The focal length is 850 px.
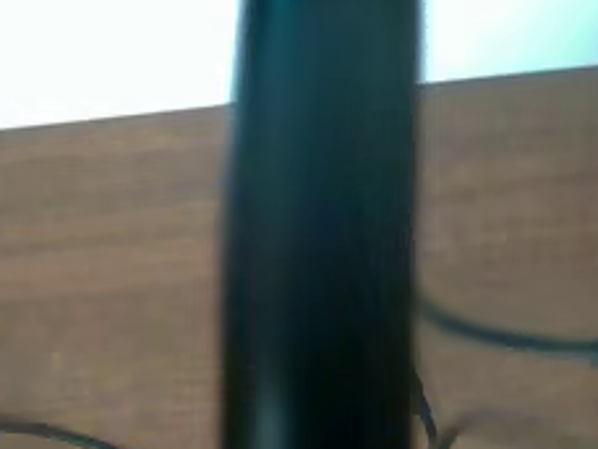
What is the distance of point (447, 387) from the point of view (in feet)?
1.86

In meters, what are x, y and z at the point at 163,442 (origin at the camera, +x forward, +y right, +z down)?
(0.563, -0.089, 0.144)

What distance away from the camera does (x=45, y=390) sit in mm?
586

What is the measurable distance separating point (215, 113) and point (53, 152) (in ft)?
0.43

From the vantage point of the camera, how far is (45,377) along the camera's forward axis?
590 millimetres

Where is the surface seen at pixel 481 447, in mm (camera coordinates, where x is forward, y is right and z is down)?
(545, 119, 145)

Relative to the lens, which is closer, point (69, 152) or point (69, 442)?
point (69, 442)

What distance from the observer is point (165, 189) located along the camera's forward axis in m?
0.65

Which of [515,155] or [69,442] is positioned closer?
[69,442]

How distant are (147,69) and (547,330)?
13.58 inches

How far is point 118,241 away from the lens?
0.64 meters

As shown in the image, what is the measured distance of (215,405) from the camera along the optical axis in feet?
1.88

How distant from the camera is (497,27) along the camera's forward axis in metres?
0.63

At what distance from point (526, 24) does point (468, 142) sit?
0.319ft

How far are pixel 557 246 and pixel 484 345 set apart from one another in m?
0.10

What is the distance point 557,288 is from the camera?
1.947ft

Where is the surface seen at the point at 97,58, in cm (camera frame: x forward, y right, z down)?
(62.1, -14.5, -12.0)

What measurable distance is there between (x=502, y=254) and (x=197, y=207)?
0.752ft

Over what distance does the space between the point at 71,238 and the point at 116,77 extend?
12.5 centimetres

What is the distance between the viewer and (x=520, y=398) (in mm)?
558
